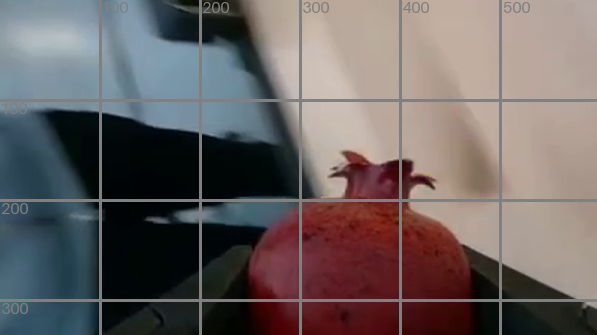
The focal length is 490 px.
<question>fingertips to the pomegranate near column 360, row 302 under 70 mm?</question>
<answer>Yes</answer>
